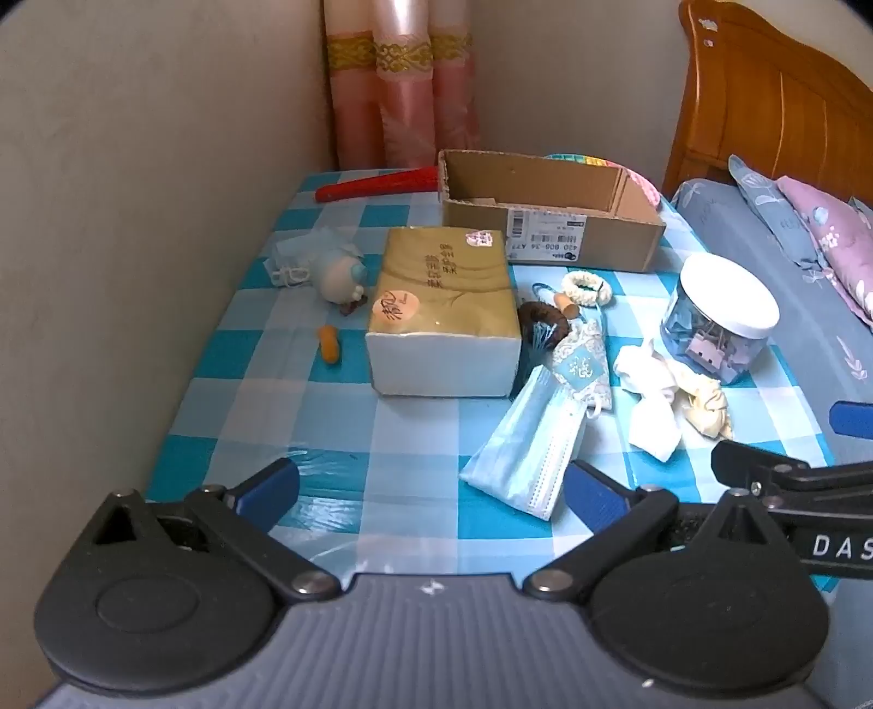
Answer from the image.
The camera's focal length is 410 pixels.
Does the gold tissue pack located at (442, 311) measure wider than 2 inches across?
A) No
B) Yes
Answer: B) Yes
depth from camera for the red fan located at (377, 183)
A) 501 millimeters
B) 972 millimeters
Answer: A) 501 millimeters
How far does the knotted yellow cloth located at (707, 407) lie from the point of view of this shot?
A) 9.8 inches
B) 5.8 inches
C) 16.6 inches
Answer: A) 9.8 inches
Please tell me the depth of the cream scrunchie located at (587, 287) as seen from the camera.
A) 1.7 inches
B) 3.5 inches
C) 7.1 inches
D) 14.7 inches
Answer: D) 14.7 inches
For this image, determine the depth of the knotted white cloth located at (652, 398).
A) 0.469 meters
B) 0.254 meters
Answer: B) 0.254 meters
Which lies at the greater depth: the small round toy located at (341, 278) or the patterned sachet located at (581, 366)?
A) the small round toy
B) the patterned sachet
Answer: A) the small round toy
